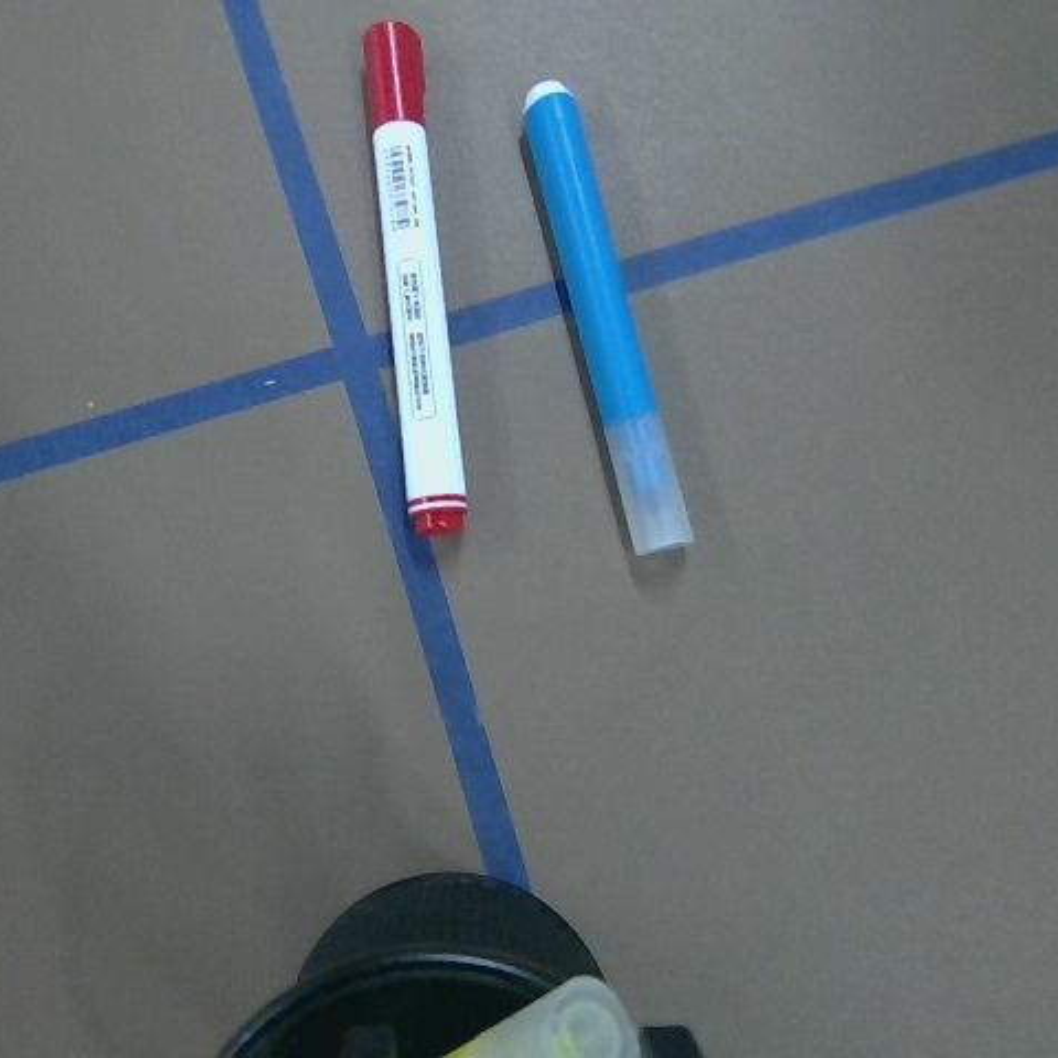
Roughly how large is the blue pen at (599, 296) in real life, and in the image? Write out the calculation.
True size: about 13.3 cm
Edge pixels: (544, 81), (664, 547)
Size in the image = sqrt((664 - 544)^2 + (547 - 81)^2) = 481 px
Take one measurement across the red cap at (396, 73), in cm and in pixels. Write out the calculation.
True size: about 1.5 cm
Edge pixels: (366, 76), (421, 71)
Size in the image = sqrt((421 - 366)^2 + (76 - 71)^2) = 55 px
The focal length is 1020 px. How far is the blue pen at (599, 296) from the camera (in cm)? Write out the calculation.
Distance from the camera = focal length * true size / size in the image = 1020 * 13.3 / 481 = 28.2 cm
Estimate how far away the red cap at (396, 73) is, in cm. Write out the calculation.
Distance from the camera = focal length * true size / size in the image = 1020 * 1.5 / 55 = 27.8 cm
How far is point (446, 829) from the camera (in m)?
0.26
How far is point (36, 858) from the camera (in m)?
0.27
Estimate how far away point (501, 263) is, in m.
0.29
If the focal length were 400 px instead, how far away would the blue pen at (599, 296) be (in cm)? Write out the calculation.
Distance from the camera = focal length * true size / size in the image = 400 * 13.3 / 481 = 11.1 cm
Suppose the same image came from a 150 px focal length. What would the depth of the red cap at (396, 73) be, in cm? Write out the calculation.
Distance from the camera = focal length * true size / size in the image = 150 * 1.5 / 55 = 4.1 cm
